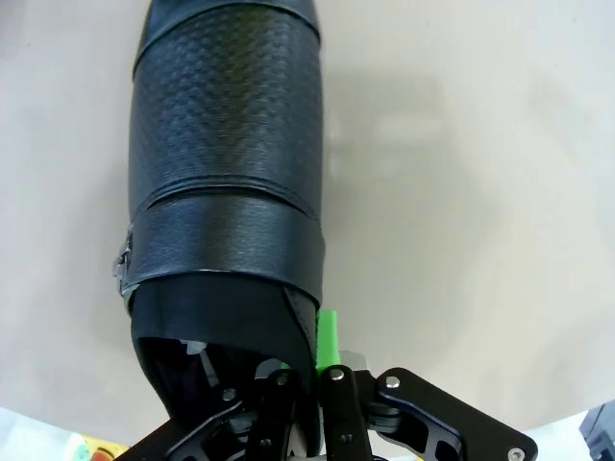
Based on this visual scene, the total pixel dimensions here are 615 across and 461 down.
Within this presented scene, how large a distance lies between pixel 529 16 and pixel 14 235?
0.355m

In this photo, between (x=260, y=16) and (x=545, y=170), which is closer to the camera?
(x=260, y=16)

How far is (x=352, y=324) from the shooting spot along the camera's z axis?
7.91 inches

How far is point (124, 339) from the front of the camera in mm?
206

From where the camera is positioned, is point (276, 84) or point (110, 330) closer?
point (276, 84)

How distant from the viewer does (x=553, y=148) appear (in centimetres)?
16.6

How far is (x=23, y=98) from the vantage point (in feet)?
0.498

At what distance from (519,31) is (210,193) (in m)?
0.183

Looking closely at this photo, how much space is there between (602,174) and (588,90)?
5.6 centimetres

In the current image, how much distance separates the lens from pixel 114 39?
0.146 meters

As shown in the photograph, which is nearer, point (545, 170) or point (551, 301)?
point (545, 170)

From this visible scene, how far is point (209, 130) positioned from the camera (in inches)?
3.99

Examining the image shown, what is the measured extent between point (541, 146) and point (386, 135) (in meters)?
0.096

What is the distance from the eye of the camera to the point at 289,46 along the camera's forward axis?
0.364 feet

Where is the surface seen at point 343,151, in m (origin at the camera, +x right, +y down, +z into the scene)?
(0.017, -0.042, 0.169)

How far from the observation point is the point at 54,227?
180mm

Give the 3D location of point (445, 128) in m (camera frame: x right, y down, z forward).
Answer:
(0.070, -0.055, 0.164)
